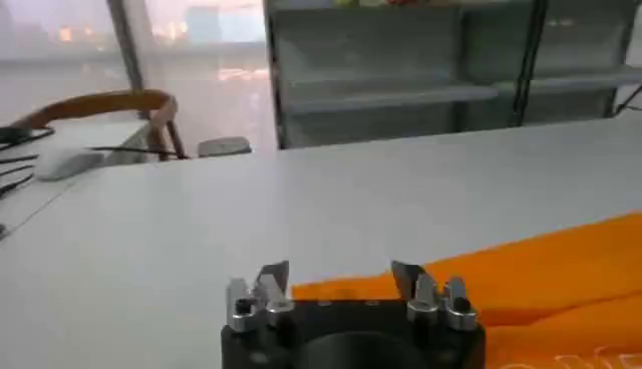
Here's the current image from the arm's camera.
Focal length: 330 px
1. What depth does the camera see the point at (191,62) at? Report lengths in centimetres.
Approximately 168.6 cm.
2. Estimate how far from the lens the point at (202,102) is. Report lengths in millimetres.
Roughly 1771 mm from the viewpoint.
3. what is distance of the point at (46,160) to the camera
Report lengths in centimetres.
Its depth is about 54.2 cm.
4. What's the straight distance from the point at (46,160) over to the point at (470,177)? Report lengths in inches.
Around 26.6 in, point to point.
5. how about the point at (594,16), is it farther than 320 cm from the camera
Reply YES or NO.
NO
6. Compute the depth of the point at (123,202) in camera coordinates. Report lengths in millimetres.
It's roughly 459 mm from the lens.
